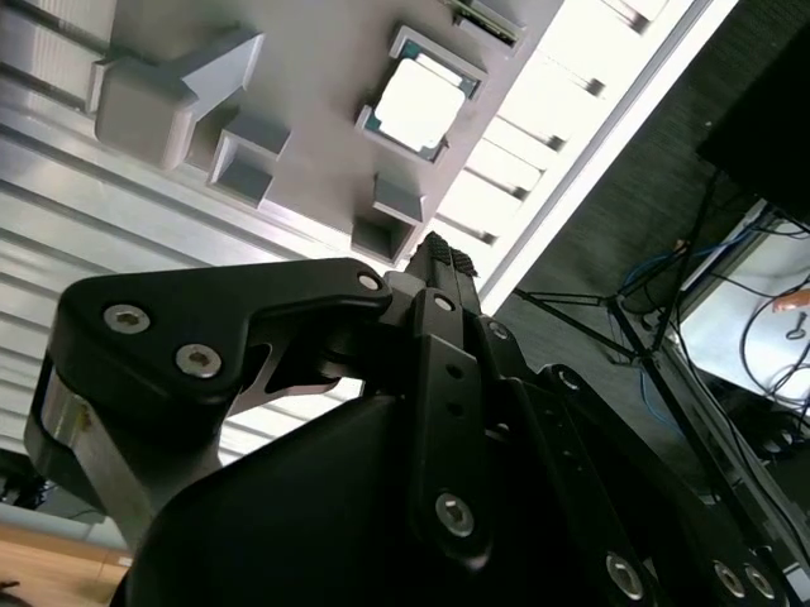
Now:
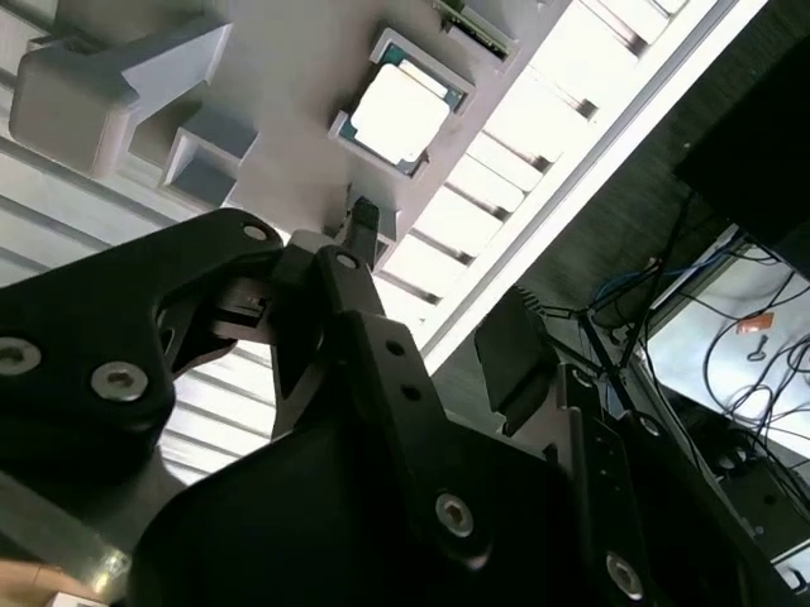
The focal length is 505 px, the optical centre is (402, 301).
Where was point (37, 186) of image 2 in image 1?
[97, 194]
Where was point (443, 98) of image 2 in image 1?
[458, 86]
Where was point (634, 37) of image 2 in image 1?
[636, 15]
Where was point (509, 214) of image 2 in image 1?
[527, 193]
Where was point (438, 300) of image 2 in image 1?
hidden
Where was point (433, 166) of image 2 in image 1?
[452, 151]
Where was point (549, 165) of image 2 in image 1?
[563, 143]
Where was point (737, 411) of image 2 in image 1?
[779, 392]
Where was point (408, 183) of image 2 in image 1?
[430, 169]
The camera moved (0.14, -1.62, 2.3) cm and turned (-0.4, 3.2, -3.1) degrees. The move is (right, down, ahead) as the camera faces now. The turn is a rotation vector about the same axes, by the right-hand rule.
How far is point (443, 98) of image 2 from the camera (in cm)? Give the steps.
Same point in image 1: (458, 86)
Lens distortion: small
Corrected for the turn = (458, 86) rotated by (0.4, -3.2, 3.1) degrees = (441, 86)
Disparity in y = 86 − 98 = -12 px
Pixels from centre = 86 − 301 = -215 px
Depth = (focal length × move down − pixels from centre × move ahead) / disparity = (505 × (-1.62) − (-215) × 2.3) / (-12) = (-818.1 − (-494.5)) / (-12) = -323.6 / (-12) = 27.0 cm
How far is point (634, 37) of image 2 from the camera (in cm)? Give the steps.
Same point in image 1: (636, 15)
Lens distortion: small
Corrected for the turn = (636, 15) rotated by (0.4, -3.2, 3.1) degrees = (618, 30)
Disparity in x = 618 − 634 = -16 px
Pixels from centre = 618 − 402 = 216 px
Depth = (focal length × move right − pixels from centre × move ahead) / disparity = (505 × 0.14 − 216 × 2.3) / (-16) = (70.7 − 496.8) / (-16) = -426.1 / (-16) = 26.6 cm
